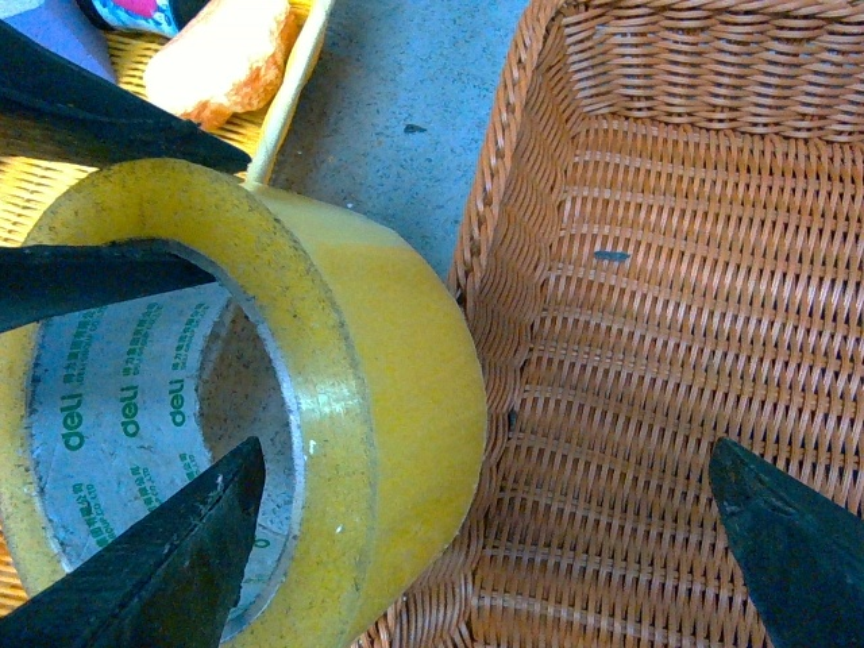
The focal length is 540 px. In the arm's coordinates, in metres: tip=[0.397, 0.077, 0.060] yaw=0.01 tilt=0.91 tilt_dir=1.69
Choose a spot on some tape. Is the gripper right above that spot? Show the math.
Tape: at (378, 350)
Spot straight below the gripper: (478, 459)
Gap right in the picture ≈ -0.015 m
Gap up in the picture ≈ 0.013 m
Picture right, in the arm's axes = (cos(yaw), sin(yaw)) = (cos(0.01), sin(0.01)) = (1.000, 0.010)
Picture up, in the arm's axes = (-sin(yaw), cos(yaw)) = (-0.010, 1.000)
Move = gap right × picture right + gap up × picture up = -0.015 × (1.000, 0.010) + 0.013 × (-0.010, 1.000) = (-0.015, 0.013) m
Goal = tip + move = (0.397, 0.077) + (-0.015, 0.013) = (0.382, 0.090) m
Distance to move = √((-0.015)² + 0.013²) = 0.01985 m
Lined up (within 0.02 m)? 0.01985 < 0.02, so yes
